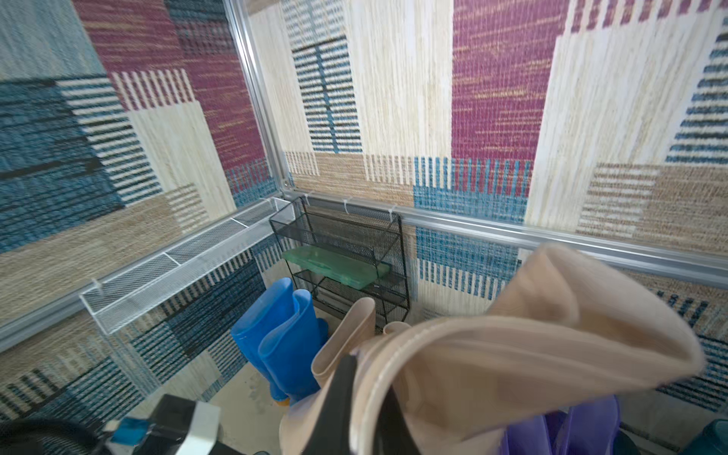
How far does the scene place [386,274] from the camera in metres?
0.67

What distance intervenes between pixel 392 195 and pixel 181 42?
0.55 metres

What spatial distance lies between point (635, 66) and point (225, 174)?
30.40 inches

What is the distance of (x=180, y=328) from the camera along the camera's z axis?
63.8 cm

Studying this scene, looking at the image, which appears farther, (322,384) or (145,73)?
(145,73)

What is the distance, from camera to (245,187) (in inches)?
28.16

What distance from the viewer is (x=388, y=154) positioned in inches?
21.88

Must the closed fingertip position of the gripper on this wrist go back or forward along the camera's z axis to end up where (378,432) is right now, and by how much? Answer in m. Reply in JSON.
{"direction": "back", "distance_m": 0.033}

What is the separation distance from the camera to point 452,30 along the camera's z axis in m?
0.39

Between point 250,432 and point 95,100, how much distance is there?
70.9cm

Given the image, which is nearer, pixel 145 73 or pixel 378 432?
pixel 378 432

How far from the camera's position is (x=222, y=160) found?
2.143ft

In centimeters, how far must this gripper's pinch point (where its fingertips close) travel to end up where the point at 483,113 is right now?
44.3

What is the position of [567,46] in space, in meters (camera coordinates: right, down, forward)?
(0.269, -0.216, 0.331)

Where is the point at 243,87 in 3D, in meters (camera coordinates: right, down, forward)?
(-0.301, -0.333, 0.661)

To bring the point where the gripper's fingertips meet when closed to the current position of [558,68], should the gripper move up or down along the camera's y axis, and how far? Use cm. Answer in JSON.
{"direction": "up", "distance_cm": 24.8}

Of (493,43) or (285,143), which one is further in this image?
(285,143)

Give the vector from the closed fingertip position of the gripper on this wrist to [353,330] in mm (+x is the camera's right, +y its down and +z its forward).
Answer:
(-11, 128, 373)

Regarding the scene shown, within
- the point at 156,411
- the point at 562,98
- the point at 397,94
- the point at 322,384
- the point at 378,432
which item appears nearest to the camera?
the point at 378,432

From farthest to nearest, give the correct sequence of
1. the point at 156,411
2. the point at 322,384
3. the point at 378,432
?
1. the point at 322,384
2. the point at 156,411
3. the point at 378,432

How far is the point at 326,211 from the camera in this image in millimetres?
724

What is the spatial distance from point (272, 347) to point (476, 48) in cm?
56.7

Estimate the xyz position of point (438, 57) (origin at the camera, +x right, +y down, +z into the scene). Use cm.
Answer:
(12.9, -25.5, 41.7)

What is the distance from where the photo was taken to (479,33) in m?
0.37

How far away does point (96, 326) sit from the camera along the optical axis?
0.51m

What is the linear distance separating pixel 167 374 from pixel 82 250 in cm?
34.0

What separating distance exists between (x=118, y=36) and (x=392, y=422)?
0.70 m
